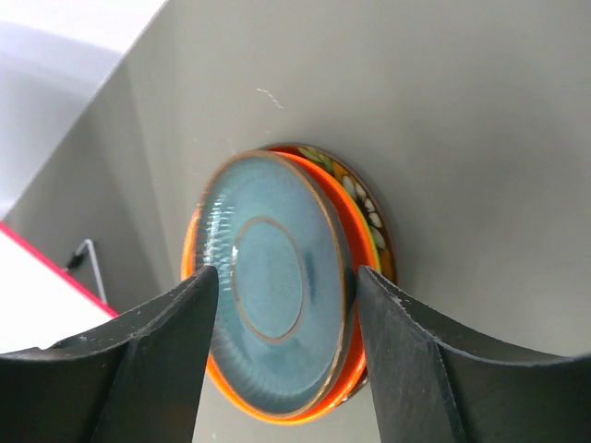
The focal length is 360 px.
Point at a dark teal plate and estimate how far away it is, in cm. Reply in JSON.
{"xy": [270, 231], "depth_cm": 21.0}
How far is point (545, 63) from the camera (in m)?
0.150
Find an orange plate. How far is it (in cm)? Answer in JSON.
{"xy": [349, 216], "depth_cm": 17.1}
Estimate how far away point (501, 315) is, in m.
0.157
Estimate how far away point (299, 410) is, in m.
0.177
